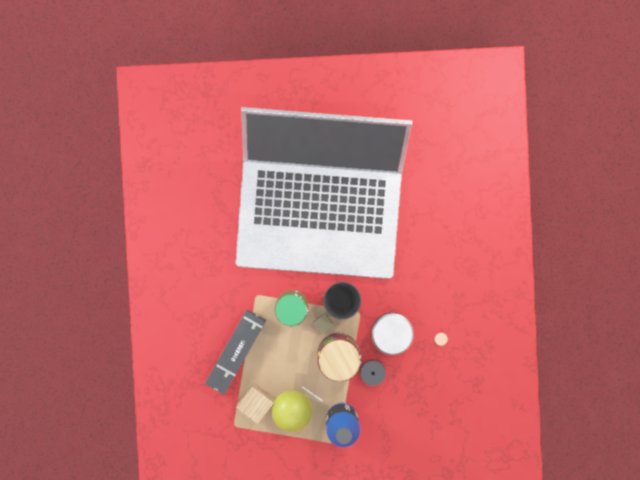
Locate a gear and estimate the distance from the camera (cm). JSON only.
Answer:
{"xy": [370, 368], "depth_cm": 252.9}

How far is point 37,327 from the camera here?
323.1cm

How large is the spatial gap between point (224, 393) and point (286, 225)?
14.35 inches

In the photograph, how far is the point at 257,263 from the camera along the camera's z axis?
2.533 m

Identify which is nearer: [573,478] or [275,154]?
[275,154]

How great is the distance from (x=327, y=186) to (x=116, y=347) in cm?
97.6

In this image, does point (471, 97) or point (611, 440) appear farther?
point (611, 440)

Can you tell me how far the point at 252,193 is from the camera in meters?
2.527

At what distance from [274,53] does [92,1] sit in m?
0.489

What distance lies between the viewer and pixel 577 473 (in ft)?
10.652

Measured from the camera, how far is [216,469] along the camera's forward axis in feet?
8.398

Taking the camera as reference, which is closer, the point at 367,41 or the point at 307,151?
the point at 307,151

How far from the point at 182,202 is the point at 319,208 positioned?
28.2 centimetres

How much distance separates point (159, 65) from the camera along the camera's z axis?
2530 millimetres

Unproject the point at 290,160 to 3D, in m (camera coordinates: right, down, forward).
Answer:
(-0.060, -0.161, 2.506)

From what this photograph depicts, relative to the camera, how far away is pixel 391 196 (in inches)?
99.53

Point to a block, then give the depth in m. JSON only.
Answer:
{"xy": [255, 403], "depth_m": 2.499}

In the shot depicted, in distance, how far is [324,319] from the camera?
2.519 meters

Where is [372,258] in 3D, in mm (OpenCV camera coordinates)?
(107, 38, 2532)
